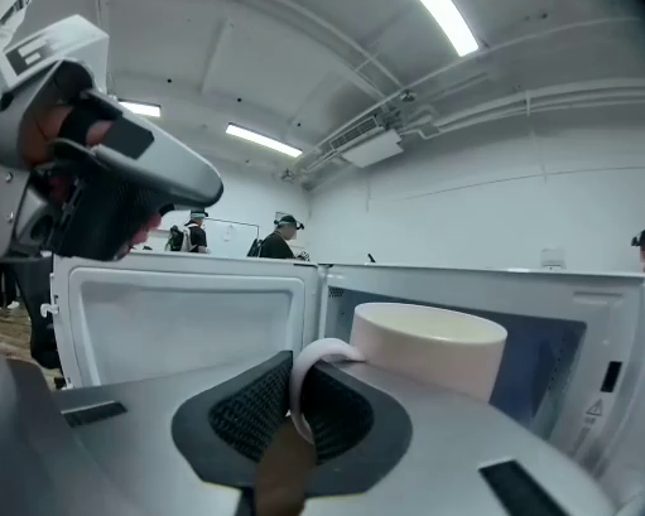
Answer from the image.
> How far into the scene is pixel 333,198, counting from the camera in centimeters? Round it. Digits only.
405
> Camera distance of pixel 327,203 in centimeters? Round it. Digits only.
419
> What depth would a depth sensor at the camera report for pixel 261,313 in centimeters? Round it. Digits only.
24
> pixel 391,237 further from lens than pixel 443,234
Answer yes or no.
yes
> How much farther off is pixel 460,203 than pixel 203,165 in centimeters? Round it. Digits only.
206
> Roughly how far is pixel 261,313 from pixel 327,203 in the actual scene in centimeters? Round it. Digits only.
416
